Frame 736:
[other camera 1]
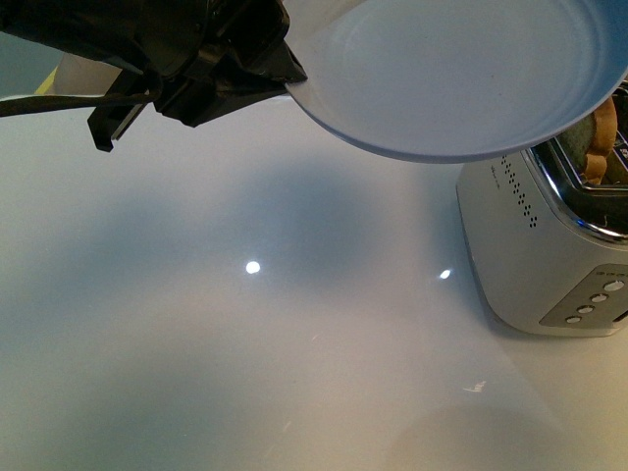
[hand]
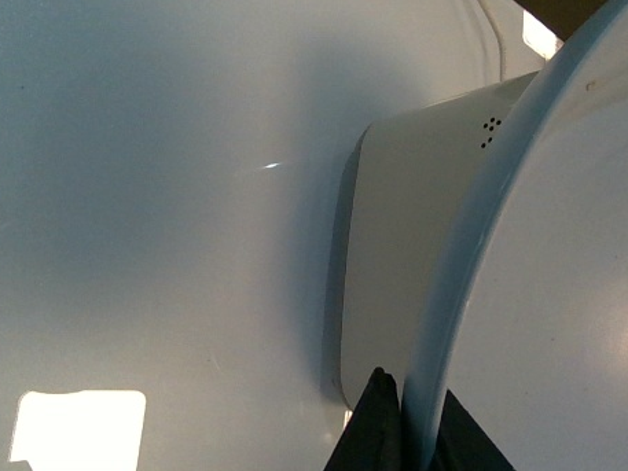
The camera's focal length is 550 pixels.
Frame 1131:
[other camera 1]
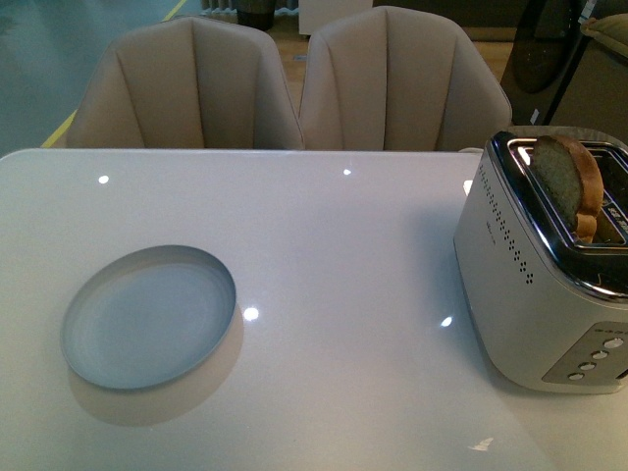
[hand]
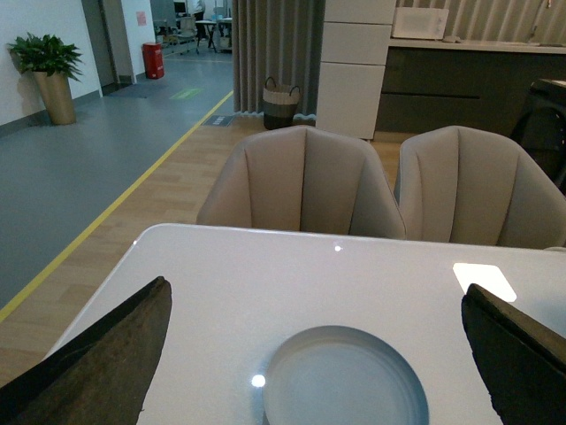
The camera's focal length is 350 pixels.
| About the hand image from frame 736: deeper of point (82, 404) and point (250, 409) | Point (250, 409). |
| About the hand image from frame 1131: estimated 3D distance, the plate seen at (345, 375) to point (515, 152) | 77.0cm. |
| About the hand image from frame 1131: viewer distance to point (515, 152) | 89.6cm. |
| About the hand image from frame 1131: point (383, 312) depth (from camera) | 56.9cm. |
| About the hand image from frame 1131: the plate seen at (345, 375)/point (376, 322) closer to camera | The plate seen at (345, 375). |
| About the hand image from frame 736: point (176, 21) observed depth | 37.9cm. |
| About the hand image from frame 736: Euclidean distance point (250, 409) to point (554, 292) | 30.0cm. |
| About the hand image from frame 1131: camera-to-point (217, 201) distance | 81.6cm. |
